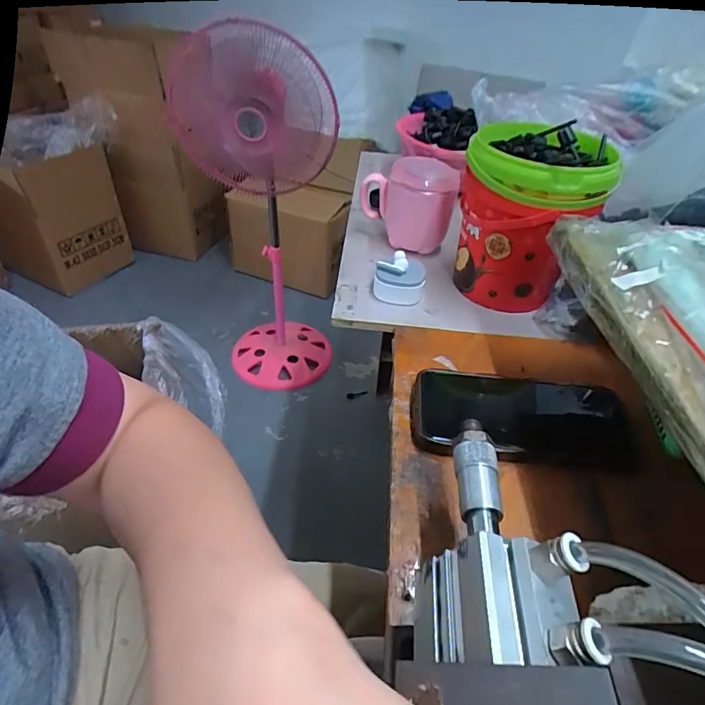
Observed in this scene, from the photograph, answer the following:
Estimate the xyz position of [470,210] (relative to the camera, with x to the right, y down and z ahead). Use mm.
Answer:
(117, -140, 456)

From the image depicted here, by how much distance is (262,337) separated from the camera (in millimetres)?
1461

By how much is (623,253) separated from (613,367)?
0.518ft

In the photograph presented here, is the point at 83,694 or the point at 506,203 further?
the point at 506,203

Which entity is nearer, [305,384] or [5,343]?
[5,343]

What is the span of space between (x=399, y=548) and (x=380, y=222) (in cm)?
41.9

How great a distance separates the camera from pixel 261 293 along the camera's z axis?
1701mm

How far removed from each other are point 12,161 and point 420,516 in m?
1.896

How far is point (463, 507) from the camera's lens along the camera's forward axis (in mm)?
245

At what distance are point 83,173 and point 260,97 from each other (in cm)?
100.6

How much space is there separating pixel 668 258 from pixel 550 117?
0.334 metres

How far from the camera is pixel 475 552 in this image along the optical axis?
0.199 meters

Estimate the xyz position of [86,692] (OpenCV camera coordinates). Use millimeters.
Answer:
(-185, 236, 322)

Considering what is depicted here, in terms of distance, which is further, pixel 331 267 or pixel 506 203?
pixel 331 267

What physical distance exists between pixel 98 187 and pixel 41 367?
168.3 centimetres

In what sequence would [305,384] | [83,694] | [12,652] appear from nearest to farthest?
[12,652] < [83,694] < [305,384]

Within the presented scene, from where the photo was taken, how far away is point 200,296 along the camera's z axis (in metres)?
1.792

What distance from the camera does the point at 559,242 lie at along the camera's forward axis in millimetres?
341

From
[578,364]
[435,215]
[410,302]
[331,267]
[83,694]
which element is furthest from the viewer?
[331,267]

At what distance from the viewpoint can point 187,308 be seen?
1.776 meters

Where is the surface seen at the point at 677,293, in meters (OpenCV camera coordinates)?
(0.178, -0.032, 0.253)

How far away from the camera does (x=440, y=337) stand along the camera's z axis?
455mm

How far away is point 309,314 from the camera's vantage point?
5.745 ft
